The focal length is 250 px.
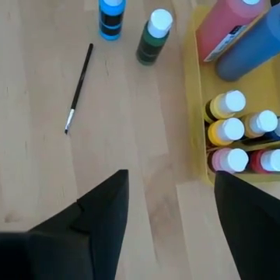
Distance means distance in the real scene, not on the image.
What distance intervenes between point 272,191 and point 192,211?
14.1cm

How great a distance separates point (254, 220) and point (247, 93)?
15.24 inches

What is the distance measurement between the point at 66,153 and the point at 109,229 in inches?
11.71

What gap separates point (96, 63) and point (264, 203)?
35.1 centimetres

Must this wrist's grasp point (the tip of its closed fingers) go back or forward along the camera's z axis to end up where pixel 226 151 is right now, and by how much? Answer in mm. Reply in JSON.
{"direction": "forward", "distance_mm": 194}

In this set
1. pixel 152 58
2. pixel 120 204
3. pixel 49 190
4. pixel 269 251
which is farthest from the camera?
pixel 152 58

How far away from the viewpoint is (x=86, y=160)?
361 mm

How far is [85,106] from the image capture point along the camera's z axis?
37.0cm

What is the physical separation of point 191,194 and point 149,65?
208mm

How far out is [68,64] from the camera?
374 millimetres

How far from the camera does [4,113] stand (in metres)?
0.35

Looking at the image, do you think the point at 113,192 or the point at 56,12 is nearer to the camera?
the point at 113,192

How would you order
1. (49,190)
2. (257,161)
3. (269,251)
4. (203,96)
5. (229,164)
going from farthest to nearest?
(203,96), (49,190), (257,161), (229,164), (269,251)

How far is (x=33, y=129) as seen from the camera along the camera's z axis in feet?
1.16

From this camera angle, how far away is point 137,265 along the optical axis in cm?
35.3

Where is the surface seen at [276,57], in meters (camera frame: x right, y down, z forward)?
(0.239, -0.145, 0.429)

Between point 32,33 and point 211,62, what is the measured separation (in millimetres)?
278

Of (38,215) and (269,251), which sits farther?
(38,215)

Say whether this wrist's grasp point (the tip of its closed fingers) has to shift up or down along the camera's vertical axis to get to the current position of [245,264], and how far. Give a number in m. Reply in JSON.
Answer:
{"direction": "down", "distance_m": 0.022}

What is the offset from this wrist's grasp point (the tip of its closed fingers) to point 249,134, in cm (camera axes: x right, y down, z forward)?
(12.8, -2.6, 21.7)

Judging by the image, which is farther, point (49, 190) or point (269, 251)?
point (49, 190)

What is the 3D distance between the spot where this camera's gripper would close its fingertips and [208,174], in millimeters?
237

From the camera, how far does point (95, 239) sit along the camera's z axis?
6.3cm

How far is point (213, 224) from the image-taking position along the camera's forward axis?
0.38 meters

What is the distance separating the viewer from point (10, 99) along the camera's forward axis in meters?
0.35

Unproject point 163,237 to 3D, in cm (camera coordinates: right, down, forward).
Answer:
(3.5, 14.1, 36.4)

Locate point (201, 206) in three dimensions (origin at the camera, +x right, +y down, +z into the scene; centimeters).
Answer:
(9.4, 10.0, 37.9)
